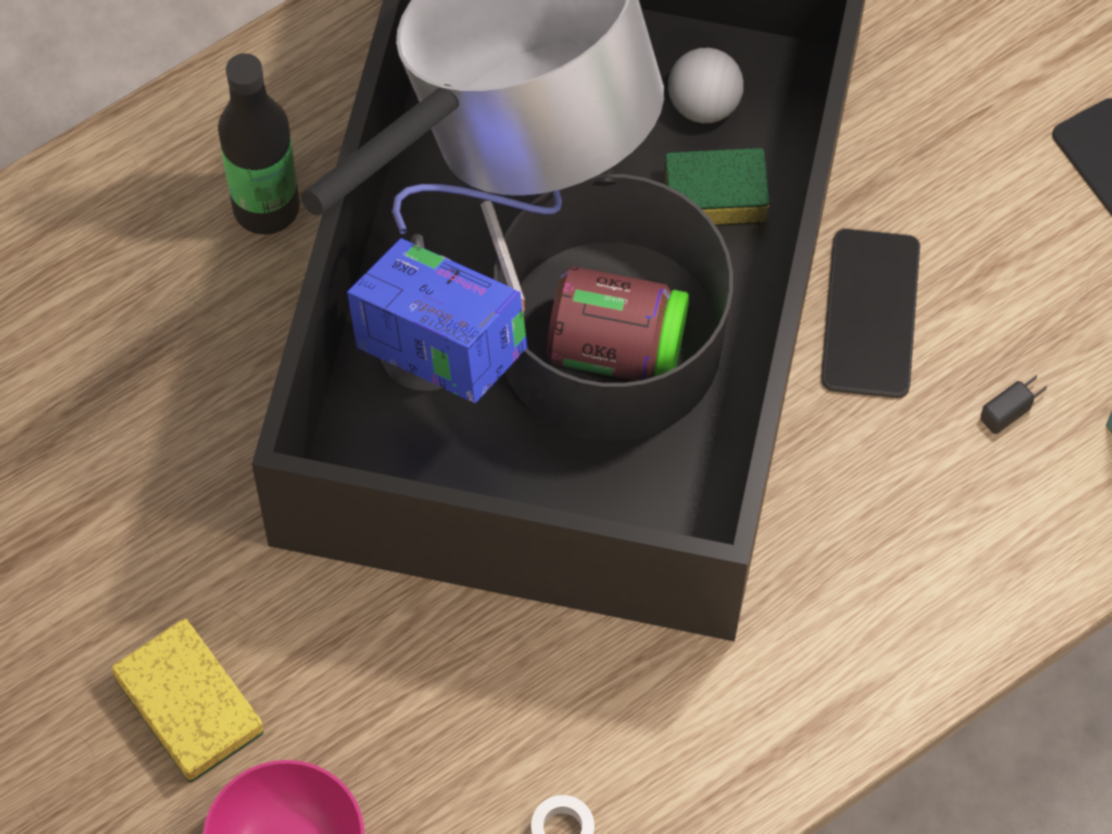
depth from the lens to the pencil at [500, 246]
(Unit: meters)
2.59 metres.

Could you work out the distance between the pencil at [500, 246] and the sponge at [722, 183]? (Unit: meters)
0.24 metres.

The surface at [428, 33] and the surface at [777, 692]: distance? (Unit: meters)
0.62 metres.

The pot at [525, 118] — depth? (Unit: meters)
2.48 metres.

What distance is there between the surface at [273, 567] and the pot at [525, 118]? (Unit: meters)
0.44 metres.

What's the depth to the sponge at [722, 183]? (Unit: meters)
2.72 metres.

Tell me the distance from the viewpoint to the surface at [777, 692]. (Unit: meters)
2.56 metres.

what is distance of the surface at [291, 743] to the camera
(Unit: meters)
2.54 metres.

